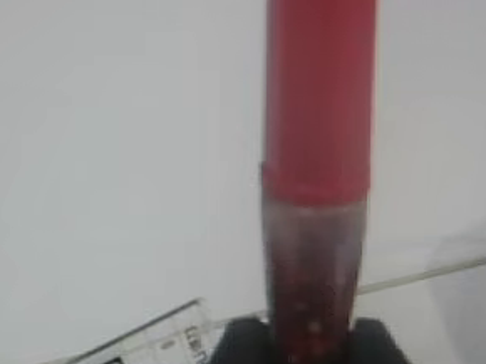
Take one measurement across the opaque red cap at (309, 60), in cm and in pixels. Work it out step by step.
Actual span ~ 1.2 cm
Edge pixels: (268, 59), (372, 62)
Span in the image = sqrt((372 - 268)**2 + (62 - 59)**2) = 104 px
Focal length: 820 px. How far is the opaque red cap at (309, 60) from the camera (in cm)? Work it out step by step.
Depth = focal length * actual span / span in the image = 820 * 1.2 / 104 = 9.5 cm
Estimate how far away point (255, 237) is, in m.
0.383
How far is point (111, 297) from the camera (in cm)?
34.3
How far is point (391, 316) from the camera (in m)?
0.352
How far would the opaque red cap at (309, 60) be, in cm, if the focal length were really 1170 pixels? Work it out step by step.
Depth = focal length * actual span / span in the image = 1170 * 1.2 / 104 = 13.5 cm
